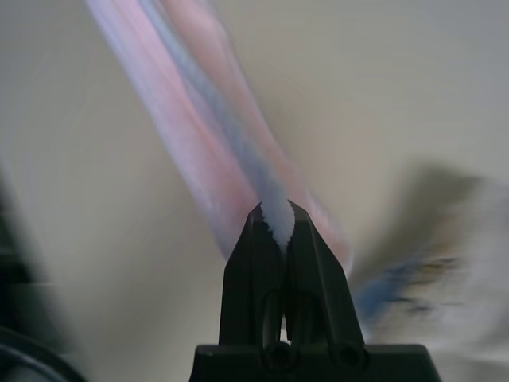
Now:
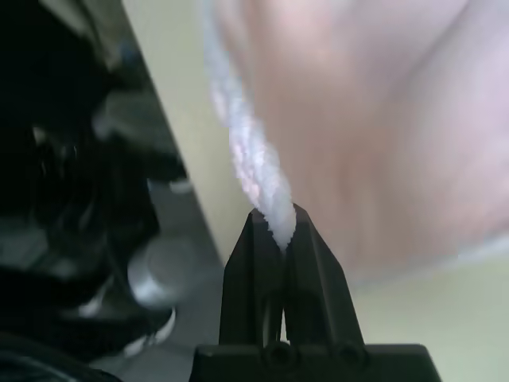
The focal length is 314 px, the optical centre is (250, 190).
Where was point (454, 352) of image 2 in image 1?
out of view
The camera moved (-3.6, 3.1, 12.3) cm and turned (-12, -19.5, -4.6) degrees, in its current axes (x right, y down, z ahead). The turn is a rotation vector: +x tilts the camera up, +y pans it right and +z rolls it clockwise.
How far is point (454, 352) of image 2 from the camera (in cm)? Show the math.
Same point in image 1: out of view, so can't triangulate
Depth ≈ 18.3 cm
